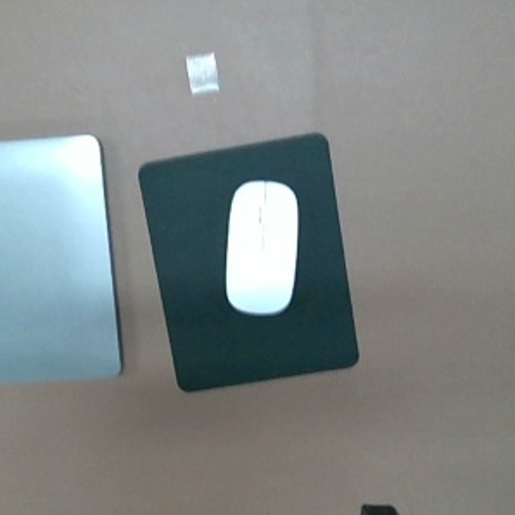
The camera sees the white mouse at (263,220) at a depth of 57.1 cm.
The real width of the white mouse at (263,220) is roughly 5.8 cm.
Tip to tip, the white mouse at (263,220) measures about 11.5 cm.
